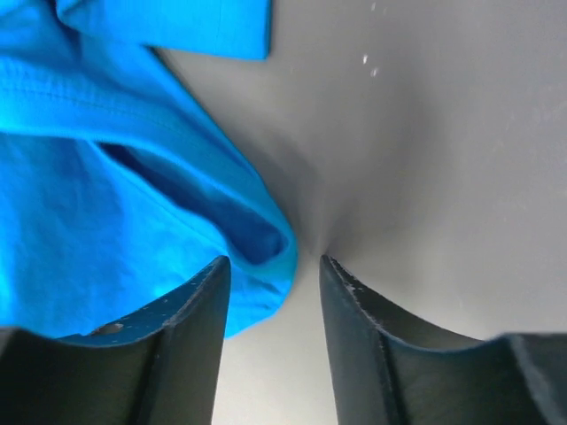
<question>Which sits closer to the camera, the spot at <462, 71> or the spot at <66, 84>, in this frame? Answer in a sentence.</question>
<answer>Between the spot at <462, 71> and the spot at <66, 84>, the lens is nearest to the spot at <462, 71>.</answer>
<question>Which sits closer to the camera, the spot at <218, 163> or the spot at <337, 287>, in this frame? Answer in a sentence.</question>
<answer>Between the spot at <218, 163> and the spot at <337, 287>, the lens is nearest to the spot at <337, 287>.</answer>
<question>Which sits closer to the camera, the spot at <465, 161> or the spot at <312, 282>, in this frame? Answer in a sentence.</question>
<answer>Between the spot at <465, 161> and the spot at <312, 282>, the lens is nearest to the spot at <465, 161>.</answer>
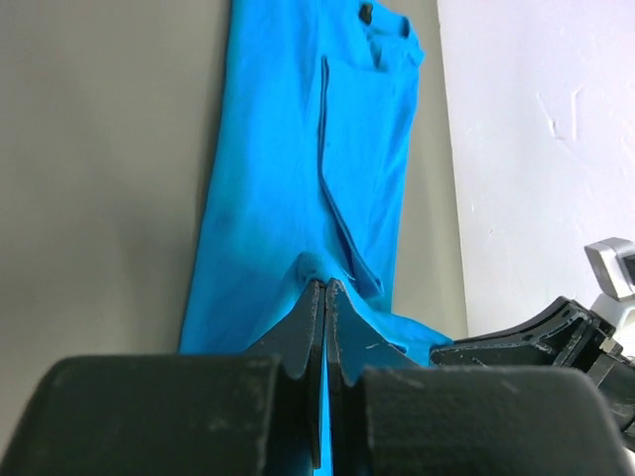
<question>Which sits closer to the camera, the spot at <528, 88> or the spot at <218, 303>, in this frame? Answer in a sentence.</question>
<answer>Between the spot at <528, 88> and the spot at <218, 303>, the lens is nearest to the spot at <218, 303>.</answer>
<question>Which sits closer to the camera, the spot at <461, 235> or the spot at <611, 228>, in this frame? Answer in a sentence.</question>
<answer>Between the spot at <461, 235> and the spot at <611, 228>, the lens is nearest to the spot at <611, 228>.</answer>
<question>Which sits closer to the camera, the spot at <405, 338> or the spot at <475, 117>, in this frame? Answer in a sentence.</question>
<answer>Between the spot at <405, 338> and the spot at <475, 117>, the lens is nearest to the spot at <405, 338>.</answer>
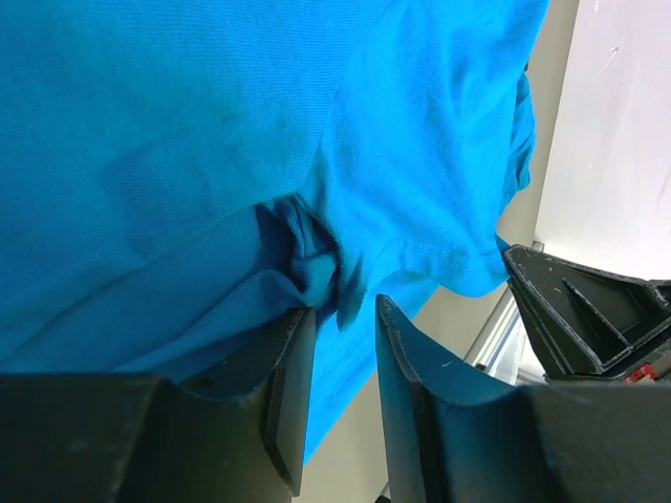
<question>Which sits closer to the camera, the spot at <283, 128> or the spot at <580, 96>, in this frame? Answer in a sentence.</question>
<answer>Between the spot at <283, 128> and the spot at <580, 96>, the lens is nearest to the spot at <283, 128>.</answer>
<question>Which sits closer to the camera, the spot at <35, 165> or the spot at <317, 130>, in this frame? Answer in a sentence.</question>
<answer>Between the spot at <35, 165> and the spot at <317, 130>, the lens is nearest to the spot at <35, 165>.</answer>
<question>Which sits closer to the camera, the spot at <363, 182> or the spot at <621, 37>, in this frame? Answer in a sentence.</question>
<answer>Between the spot at <363, 182> and the spot at <621, 37>, the lens is nearest to the spot at <363, 182>.</answer>
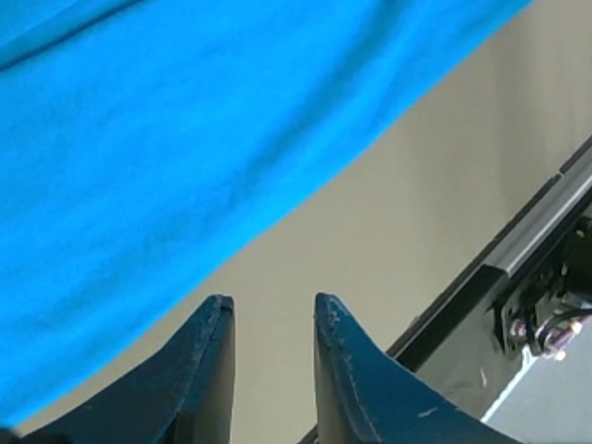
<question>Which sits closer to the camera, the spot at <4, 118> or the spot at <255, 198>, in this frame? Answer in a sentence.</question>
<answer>Between the spot at <4, 118> and the spot at <255, 198>, the lens is nearest to the spot at <4, 118>.</answer>
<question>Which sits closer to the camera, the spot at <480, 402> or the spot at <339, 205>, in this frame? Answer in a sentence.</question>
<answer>Between the spot at <480, 402> and the spot at <339, 205>, the lens is nearest to the spot at <339, 205>.</answer>
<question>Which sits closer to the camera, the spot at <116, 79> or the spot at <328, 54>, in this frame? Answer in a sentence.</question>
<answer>Between the spot at <116, 79> and the spot at <328, 54>, the lens is nearest to the spot at <116, 79>.</answer>
